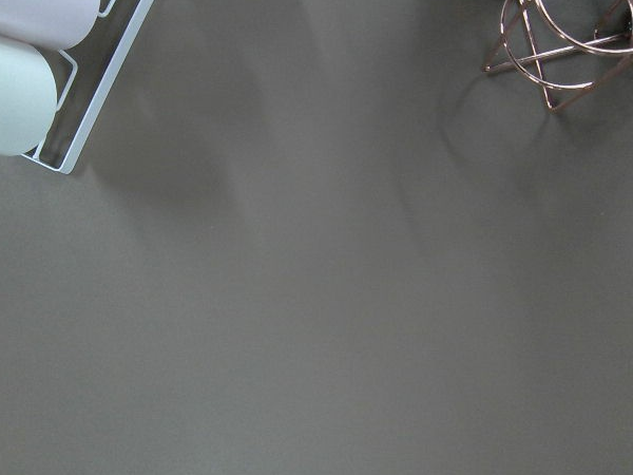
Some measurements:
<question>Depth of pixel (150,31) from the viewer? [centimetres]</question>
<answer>40.3</answer>
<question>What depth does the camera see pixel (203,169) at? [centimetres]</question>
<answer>39.5</answer>
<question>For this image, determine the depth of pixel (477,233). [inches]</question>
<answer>14.8</answer>
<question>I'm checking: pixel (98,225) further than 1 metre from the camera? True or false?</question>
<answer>false</answer>
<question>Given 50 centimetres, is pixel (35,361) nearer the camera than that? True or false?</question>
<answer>true</answer>
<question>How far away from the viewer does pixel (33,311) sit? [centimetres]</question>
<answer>40.1</answer>
